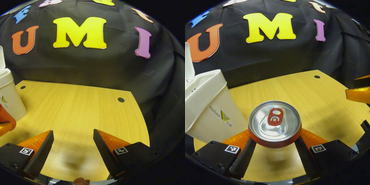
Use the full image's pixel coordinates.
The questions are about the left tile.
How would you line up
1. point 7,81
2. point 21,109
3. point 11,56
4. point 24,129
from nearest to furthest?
point 7,81 → point 24,129 → point 21,109 → point 11,56

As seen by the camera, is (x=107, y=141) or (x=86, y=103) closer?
(x=107, y=141)

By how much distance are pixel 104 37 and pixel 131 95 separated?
1.673ft

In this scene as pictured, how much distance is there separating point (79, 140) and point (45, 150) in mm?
250

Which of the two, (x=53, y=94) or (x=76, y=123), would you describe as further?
(x=53, y=94)

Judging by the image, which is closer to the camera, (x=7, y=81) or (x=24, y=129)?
(x=7, y=81)

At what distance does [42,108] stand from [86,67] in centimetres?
40.7

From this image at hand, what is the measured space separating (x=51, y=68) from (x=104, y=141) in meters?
0.601

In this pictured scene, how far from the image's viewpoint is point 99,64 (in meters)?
0.512

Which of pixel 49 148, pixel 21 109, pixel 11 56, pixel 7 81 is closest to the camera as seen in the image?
pixel 49 148

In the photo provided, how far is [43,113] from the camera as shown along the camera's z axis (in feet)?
1.189

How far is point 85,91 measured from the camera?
584 millimetres

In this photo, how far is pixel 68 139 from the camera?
276 mm

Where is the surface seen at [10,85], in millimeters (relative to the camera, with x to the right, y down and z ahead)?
(-313, -37, 197)

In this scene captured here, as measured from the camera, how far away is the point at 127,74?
0.555 metres

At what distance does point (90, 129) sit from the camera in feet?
1.114

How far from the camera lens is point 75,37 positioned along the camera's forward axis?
0.396 m

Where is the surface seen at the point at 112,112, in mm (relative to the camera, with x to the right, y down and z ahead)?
(115, 127, 446)

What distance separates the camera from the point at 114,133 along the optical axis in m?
0.332

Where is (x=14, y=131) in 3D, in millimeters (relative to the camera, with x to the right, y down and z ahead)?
(-361, 221, 211)

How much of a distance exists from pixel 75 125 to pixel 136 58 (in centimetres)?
60.5

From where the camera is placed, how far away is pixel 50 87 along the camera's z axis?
569 millimetres

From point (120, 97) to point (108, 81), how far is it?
0.158 metres
